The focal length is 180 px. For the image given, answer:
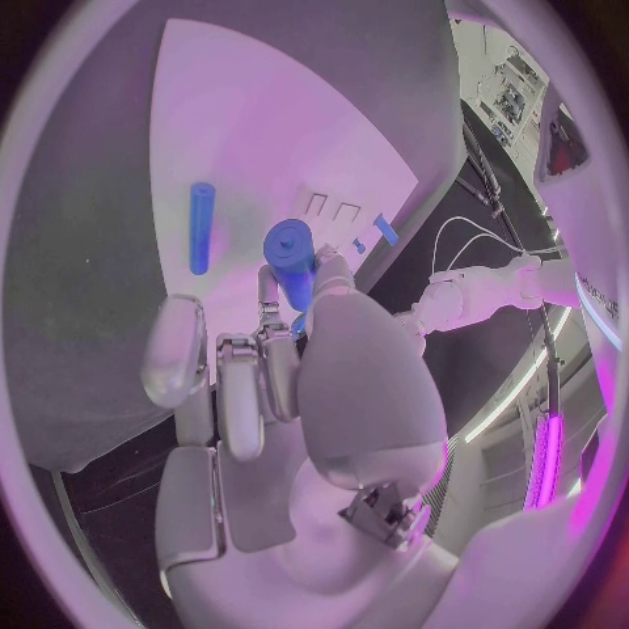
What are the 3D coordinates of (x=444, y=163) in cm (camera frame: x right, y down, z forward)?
(32.9, -29.1, 29.1)

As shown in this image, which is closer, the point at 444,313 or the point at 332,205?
the point at 332,205

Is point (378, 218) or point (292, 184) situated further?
point (378, 218)

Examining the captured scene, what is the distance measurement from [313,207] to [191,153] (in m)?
0.102

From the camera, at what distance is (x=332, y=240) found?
7.61 inches

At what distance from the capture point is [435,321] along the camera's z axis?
0.342 m

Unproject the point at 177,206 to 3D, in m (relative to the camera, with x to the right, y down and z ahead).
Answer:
(-0.076, -0.050, 0.079)

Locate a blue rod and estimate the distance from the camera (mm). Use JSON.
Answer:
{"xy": [201, 227], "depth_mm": 86}

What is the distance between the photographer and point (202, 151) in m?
0.069

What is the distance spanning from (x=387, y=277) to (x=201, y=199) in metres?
0.837

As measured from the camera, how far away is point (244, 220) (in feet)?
0.400

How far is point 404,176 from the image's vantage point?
22.4cm

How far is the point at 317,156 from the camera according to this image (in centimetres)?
11.9

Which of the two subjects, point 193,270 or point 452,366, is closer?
point 193,270

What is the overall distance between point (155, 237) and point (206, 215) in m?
0.041

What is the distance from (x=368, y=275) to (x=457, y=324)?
0.309 meters

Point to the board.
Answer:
(261, 106)

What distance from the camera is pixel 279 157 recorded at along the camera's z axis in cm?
10.2

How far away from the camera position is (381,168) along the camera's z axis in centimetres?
17.7
